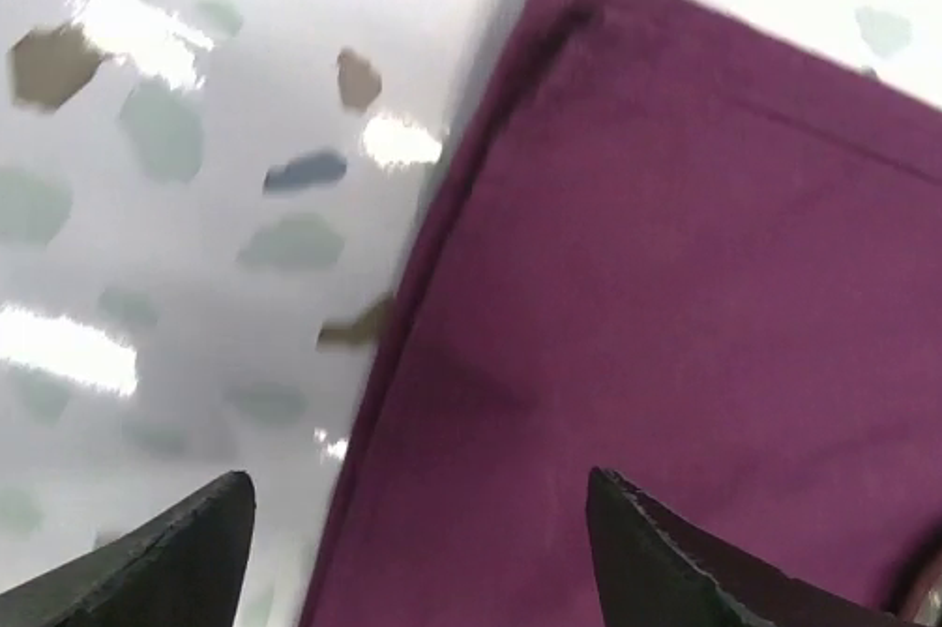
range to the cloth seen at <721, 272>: 0.17 metres.
